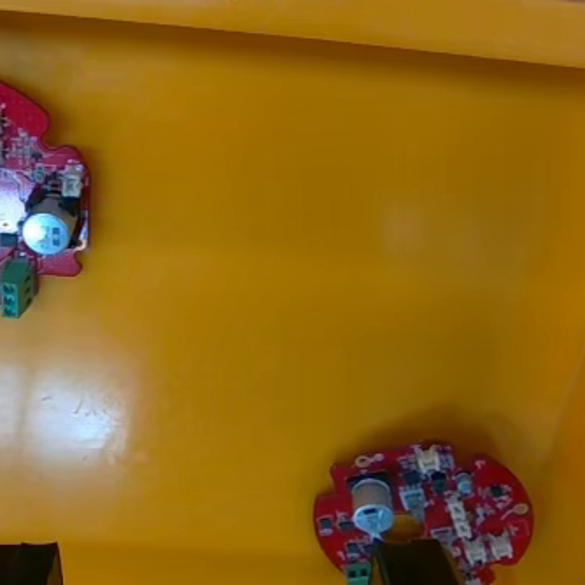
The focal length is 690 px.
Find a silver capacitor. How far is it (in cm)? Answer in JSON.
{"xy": [46, 226], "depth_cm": 22.0}
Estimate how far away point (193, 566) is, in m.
0.31
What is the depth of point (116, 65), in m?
0.23
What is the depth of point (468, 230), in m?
0.25
